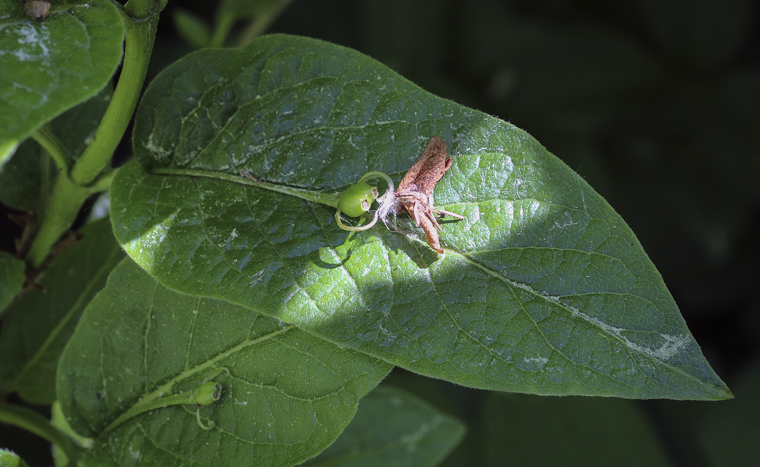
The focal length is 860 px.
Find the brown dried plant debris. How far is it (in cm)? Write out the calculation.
Pixel: (424, 189)
Edges: (430, 247), (431, 138)
Apparent size = √((431 - 430)² + (247 - 138)²) = 109 px
Actual size ≈ 1.5 cm
Depth = focal length × actual size / apparent size = 860 × 1.5 / 109 = 11.8 cm
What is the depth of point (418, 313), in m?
0.114
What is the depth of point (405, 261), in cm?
11.7
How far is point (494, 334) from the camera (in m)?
0.113
